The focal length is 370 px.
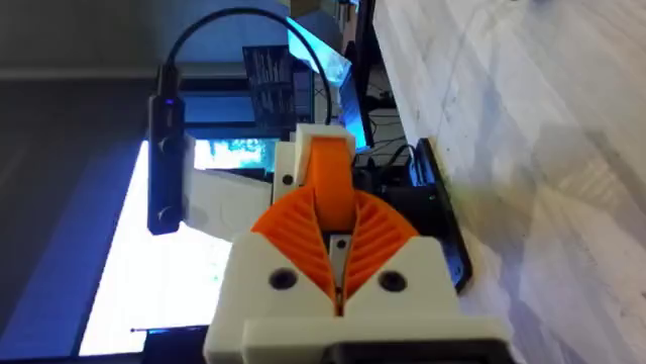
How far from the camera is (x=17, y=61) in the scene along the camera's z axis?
3.188 metres

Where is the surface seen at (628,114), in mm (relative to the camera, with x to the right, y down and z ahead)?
(164, -34, 200)

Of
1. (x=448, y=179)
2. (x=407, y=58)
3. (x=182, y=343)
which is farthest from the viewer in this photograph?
(x=182, y=343)

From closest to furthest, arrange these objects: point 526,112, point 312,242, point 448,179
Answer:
point 312,242
point 526,112
point 448,179

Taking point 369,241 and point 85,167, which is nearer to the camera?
point 369,241

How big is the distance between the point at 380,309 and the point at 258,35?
11.181 feet

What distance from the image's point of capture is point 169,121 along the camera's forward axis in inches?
12.28

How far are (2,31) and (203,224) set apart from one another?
12.540 feet

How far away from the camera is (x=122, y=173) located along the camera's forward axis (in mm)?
2891

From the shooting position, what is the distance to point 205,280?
257.0cm

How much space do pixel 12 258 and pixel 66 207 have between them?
43.7 centimetres

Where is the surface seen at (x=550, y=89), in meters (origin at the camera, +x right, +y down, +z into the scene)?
(0.158, -0.062, 0.261)

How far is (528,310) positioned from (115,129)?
11.365 feet

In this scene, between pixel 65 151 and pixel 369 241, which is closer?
pixel 369 241

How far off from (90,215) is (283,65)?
6.139ft

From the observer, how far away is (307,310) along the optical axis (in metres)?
0.101

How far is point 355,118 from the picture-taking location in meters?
1.128

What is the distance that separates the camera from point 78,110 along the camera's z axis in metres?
3.171

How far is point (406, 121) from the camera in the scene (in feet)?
1.948

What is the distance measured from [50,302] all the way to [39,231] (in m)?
0.552

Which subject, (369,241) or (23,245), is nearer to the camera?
(369,241)

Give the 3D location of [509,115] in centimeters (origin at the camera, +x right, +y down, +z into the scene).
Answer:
(15.4, -5.2, 31.2)

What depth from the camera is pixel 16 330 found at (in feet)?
7.269
